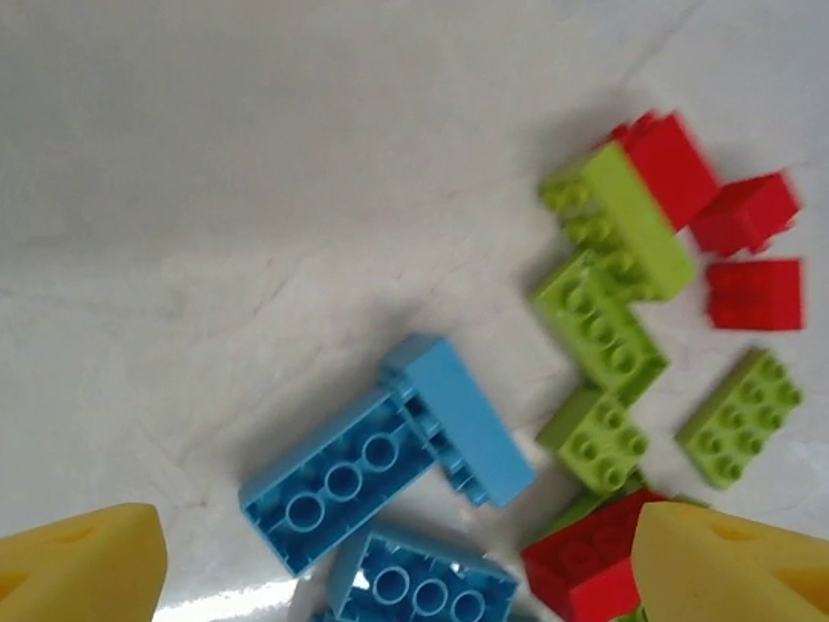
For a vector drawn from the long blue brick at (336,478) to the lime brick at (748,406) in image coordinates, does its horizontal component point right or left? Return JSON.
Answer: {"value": "right"}
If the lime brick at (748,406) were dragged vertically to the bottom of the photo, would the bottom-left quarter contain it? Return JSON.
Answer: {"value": "no"}
